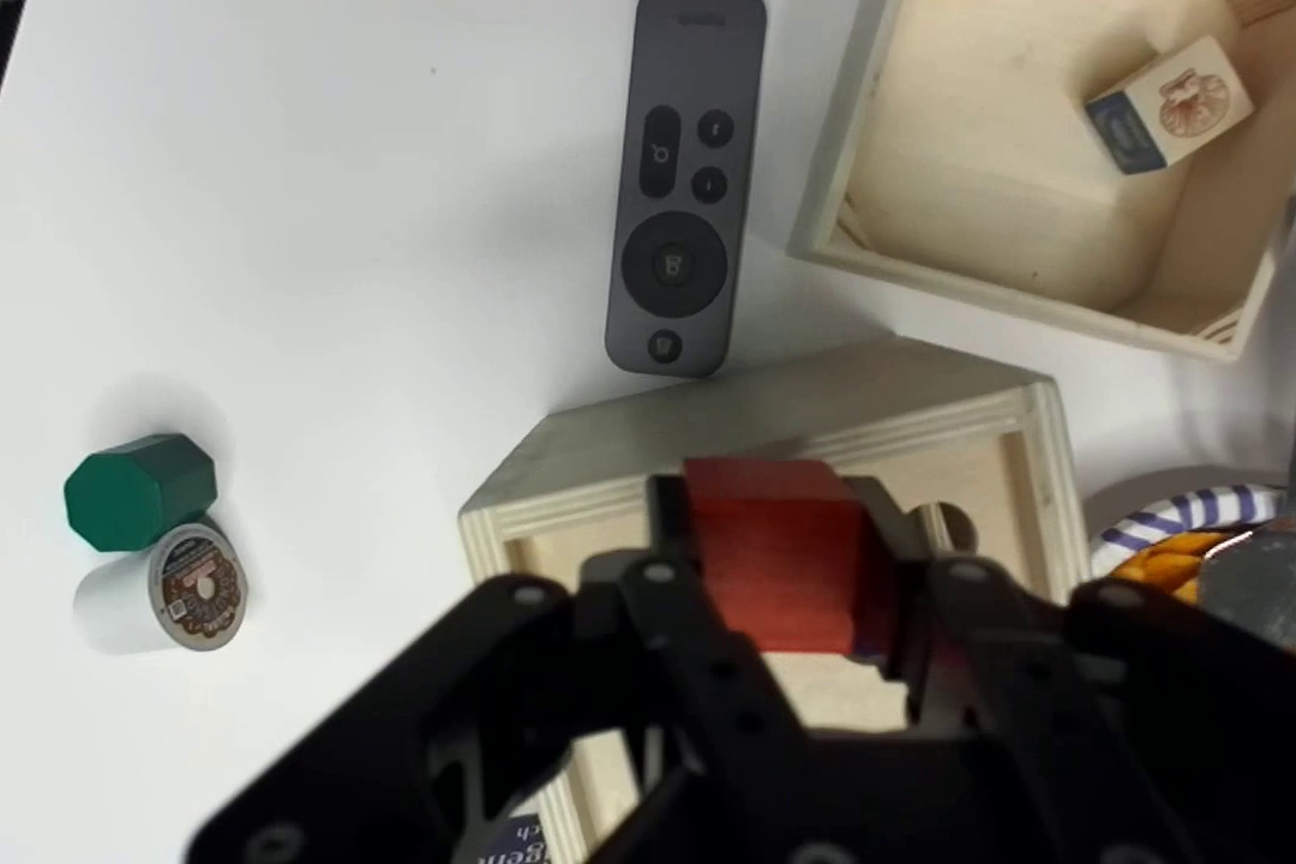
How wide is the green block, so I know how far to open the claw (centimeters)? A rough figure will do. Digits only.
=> 4
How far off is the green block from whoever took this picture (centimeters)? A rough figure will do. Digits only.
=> 32
